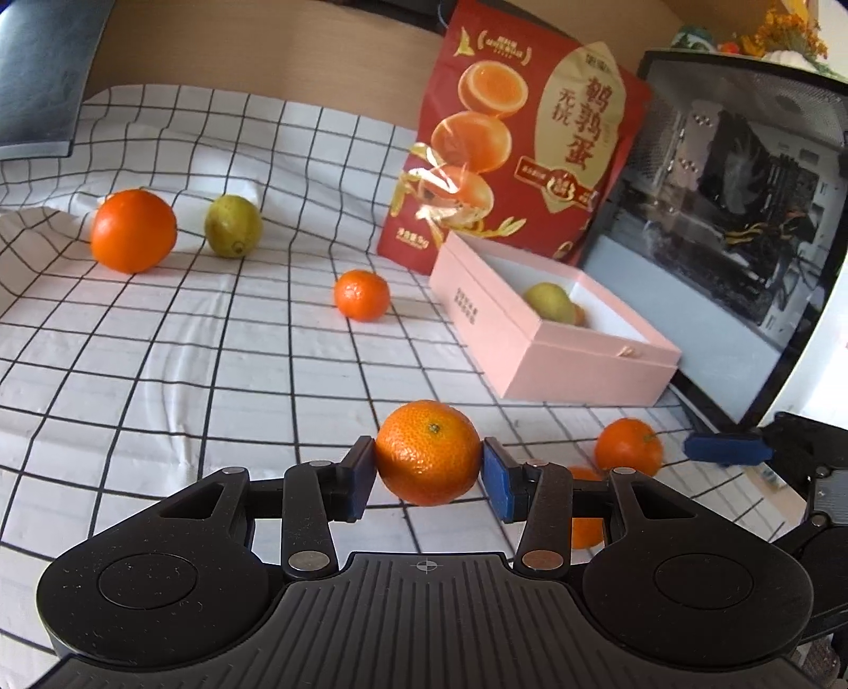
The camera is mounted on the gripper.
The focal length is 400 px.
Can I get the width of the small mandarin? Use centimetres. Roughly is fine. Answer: 5 cm.
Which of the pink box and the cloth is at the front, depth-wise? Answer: The cloth.
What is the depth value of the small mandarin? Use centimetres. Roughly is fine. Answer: 30 cm.
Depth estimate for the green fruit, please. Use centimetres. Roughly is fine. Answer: 37 cm.
